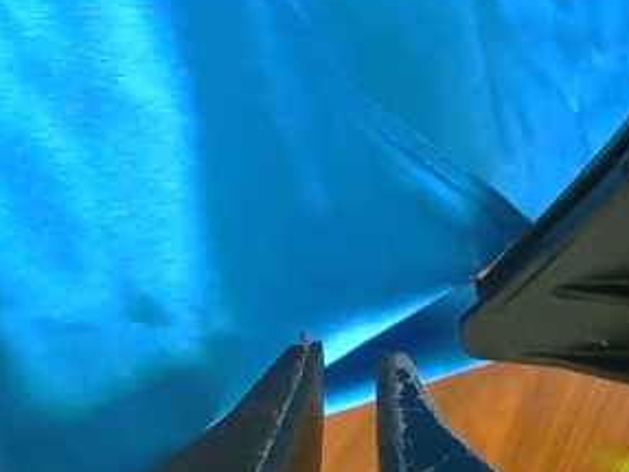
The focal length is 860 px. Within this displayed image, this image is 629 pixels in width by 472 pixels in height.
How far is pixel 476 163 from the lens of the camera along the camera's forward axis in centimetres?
27.3

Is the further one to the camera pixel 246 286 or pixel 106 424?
pixel 246 286

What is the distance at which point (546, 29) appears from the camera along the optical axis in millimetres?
297

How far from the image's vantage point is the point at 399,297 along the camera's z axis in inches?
8.81

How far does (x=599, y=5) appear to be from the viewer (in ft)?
1.065

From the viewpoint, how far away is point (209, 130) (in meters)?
0.185

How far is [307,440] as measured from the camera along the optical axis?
0.391 ft

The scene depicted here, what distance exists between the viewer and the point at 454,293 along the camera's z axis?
24.5 cm

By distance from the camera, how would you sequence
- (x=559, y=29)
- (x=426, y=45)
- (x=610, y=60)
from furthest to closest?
(x=610, y=60), (x=559, y=29), (x=426, y=45)

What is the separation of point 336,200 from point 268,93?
0.033 m

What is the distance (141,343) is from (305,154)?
6.5 cm

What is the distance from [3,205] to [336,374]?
102 millimetres

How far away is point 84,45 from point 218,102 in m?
0.038

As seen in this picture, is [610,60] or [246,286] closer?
[246,286]

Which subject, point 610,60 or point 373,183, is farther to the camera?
point 610,60

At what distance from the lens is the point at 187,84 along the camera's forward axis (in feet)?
0.587

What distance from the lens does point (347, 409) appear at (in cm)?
24.0

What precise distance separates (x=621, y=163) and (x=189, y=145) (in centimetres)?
10.1

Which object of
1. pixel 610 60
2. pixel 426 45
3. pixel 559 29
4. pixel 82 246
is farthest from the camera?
pixel 610 60

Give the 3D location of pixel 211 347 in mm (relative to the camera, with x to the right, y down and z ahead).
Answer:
(-21, 23, 181)

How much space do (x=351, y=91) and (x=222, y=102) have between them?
0.150ft

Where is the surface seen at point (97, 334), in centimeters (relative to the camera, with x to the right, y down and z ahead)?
(-3.9, 1.8, 15.9)

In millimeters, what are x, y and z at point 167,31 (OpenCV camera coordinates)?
(-29, -41, 174)
